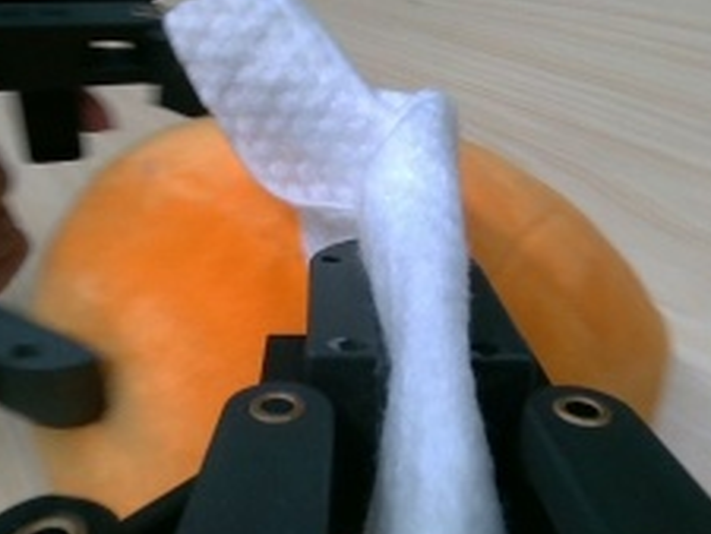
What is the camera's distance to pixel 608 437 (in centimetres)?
6.7

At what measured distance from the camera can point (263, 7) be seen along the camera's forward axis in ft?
0.384

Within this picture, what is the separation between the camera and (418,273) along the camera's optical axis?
8.3cm

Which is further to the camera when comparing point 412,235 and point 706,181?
point 706,181

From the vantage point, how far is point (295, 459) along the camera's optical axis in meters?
0.062

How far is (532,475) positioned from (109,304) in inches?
2.66

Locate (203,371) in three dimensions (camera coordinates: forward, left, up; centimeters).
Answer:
(9.7, 2.2, -1.5)

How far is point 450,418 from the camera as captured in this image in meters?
0.073

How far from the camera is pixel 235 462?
6.2 cm

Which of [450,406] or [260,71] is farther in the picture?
[260,71]

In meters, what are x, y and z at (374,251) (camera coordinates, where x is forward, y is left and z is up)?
(0.090, -0.002, 0.002)

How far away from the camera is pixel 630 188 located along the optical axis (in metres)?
0.244

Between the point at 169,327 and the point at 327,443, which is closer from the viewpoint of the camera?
the point at 327,443

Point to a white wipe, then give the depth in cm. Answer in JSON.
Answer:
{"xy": [393, 342], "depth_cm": 8.1}

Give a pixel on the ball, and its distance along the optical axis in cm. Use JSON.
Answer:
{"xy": [172, 295], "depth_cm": 10.3}

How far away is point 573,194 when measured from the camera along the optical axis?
24.8cm

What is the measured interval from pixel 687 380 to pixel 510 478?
13.1 centimetres

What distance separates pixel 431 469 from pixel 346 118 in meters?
0.057
